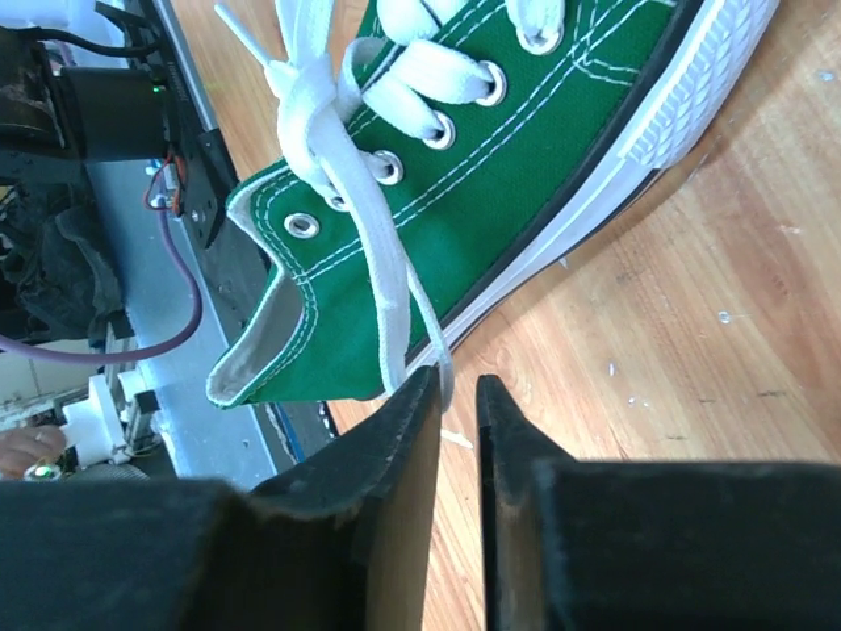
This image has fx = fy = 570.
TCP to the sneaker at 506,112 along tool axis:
3cm
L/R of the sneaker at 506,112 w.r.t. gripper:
right
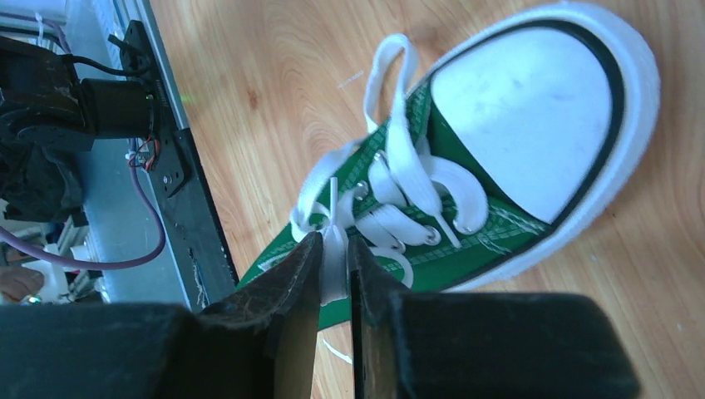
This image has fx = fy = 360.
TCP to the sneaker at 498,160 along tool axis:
1cm
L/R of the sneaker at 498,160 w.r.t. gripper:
right
